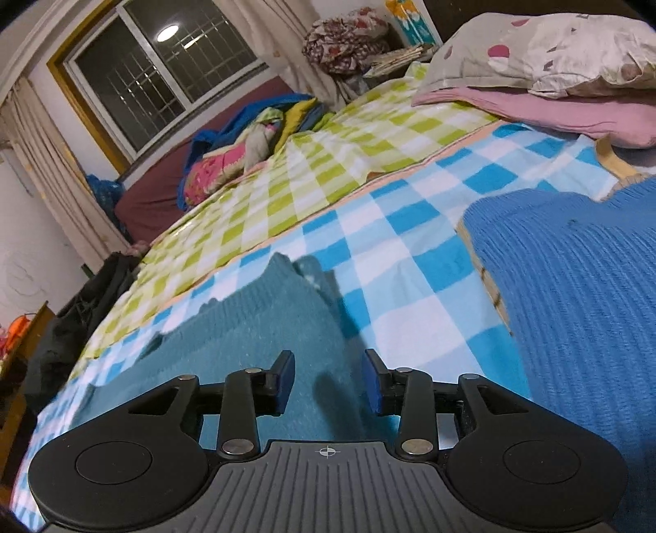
**Question:** hey which is further back, pixel (127, 189) or pixel (389, 519)
**Answer:** Pixel (127, 189).

**Question:** need distance pixel (463, 201) to pixel (162, 71)
[cm]
**Answer:** 239.6 cm.

**Question:** How far apart are pixel (310, 106) and pixel (389, 519) in real space, point to point? [cm]
**Answer:** 171.7 cm.

**Question:** Taking depth into account, what's the distance between pixel (127, 189) and pixel (197, 214)? [cm]
**Answer:** 146.6 cm.

**Question:** What depth does the camera see pixel (463, 201) at? [cm]
**Answer:** 30.6 cm.

